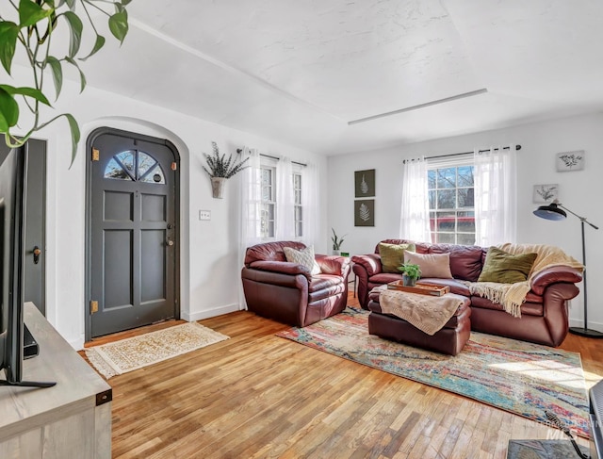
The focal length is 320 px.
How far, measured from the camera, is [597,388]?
1212mm

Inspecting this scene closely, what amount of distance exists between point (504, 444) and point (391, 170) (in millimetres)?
4045

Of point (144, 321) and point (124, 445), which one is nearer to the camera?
point (124, 445)

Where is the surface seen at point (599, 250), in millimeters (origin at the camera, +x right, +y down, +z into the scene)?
(3283, 228, 3500)

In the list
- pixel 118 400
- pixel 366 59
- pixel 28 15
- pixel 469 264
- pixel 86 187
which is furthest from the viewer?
pixel 469 264

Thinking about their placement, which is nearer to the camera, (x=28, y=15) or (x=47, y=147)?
(x=28, y=15)

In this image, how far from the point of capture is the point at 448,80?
2877 mm

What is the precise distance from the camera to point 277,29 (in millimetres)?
2141

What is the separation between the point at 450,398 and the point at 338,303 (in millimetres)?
1995

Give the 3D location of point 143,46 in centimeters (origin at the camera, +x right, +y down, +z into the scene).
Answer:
(-115, -133, 231)

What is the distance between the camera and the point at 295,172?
17.2 feet

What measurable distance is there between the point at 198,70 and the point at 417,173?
335 cm

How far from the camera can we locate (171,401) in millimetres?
2037

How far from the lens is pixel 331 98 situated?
3.31 meters

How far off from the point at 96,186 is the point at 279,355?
2.41 meters

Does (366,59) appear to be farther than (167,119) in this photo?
No

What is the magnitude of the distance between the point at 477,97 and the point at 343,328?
108 inches

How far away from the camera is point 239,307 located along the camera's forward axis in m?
4.22

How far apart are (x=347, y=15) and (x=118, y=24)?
65.8 inches

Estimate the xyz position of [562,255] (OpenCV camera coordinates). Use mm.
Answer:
(2673, 271, 3262)

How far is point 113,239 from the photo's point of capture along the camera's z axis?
3279 mm

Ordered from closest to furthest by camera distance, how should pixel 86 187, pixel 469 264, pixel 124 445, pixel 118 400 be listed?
pixel 124 445, pixel 118 400, pixel 86 187, pixel 469 264

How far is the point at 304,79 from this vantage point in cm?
287
